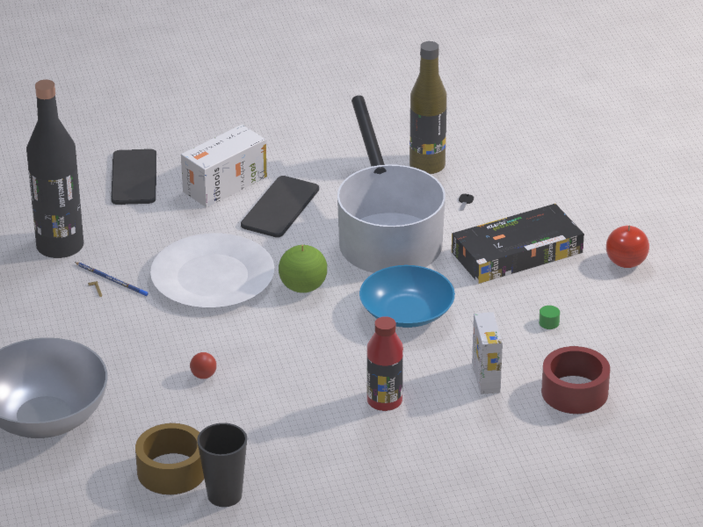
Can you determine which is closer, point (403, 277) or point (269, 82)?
point (403, 277)

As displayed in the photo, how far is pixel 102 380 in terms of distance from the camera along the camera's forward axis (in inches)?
136.03

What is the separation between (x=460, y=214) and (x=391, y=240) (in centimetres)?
21.1

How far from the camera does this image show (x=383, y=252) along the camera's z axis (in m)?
3.712

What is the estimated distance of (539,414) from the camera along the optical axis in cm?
346.8

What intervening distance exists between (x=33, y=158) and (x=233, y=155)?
14.14 inches

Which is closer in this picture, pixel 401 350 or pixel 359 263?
pixel 401 350

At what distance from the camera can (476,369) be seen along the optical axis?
3520 millimetres

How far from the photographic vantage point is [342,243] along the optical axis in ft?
12.360

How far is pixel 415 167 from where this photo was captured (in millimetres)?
3963

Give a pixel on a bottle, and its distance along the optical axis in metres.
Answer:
(54, 180), 3.687 metres

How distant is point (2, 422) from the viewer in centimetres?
336.8

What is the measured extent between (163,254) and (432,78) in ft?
1.722

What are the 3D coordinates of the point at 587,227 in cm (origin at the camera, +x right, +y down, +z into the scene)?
(38.0, -5.7, 383.7)

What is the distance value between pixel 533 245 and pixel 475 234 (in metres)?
0.094

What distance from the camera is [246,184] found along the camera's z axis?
392.8 centimetres

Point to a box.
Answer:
(517,242)

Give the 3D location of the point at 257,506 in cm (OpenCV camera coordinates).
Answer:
(-13.0, 33.8, 331.2)
